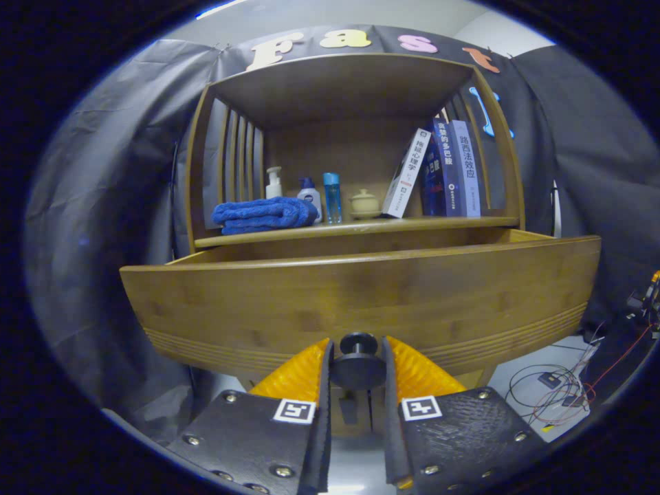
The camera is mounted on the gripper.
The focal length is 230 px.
So how far is point <305, 333> from the table at <354, 229>?
(A) 13.1 in (B) 23.9 in (C) 7.2 in (D) 3.9 in

(C) 7.2 in

So how far is the slim blue bottle at <333, 197> from the folded blue towel at <262, 213>?
(A) 5.8 in (B) 3.5 in (C) 9.7 in

(C) 9.7 in

So how far is the dark round knob at <358, 362> from point <443, 226>?
(A) 5.2 in (B) 18.7 in (C) 35.6 in (D) 9.8 in

(D) 9.8 in

So how far is the small beige lidded pot at <365, 205> from the wooden cabinet at <354, 90>?
(A) 6.4 in (B) 13.4 in

(B) 13.4 in

So how far is the white book at <406, 173> from the drawer at <361, 302>?
(A) 10.0 in (B) 25.5 in (C) 16.0 in

(C) 16.0 in

So how far is the white pump bottle at <274, 183> from point <405, 113>?
(A) 17.7 in (B) 10.6 in (C) 49.9 in (D) 29.7 in

(A) 17.7 in

How far is the white book at <406, 173> from where the picture was taken?
(A) 17.8 in (B) 26.2 in (C) 12.1 in

(A) 17.8 in

Guess how far the table at <354, 229> is from the lens.
(A) 11.8 in (B) 7.9 in

(A) 11.8 in

